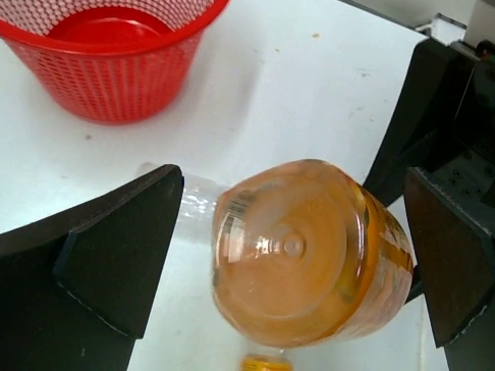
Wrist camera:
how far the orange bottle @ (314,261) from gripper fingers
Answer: 34 millimetres
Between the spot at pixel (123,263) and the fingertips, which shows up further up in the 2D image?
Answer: the fingertips
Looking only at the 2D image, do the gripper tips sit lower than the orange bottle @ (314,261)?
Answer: no
